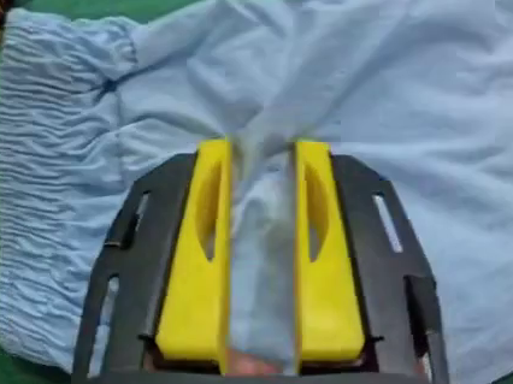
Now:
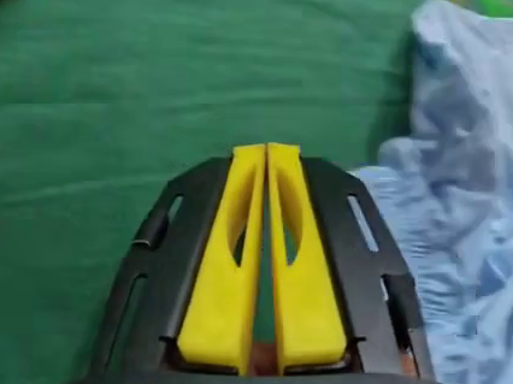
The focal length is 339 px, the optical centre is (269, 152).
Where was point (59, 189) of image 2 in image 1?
out of view
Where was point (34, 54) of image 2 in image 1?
out of view
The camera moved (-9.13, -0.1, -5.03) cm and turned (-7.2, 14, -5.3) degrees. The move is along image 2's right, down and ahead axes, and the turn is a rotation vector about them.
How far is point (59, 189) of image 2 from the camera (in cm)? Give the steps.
In image 1: out of view, so can't triangulate
Estimated depth ≈ 17.7 cm
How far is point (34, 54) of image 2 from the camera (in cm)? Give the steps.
In image 1: out of view, so can't triangulate
Estimated depth ≈ 18.9 cm
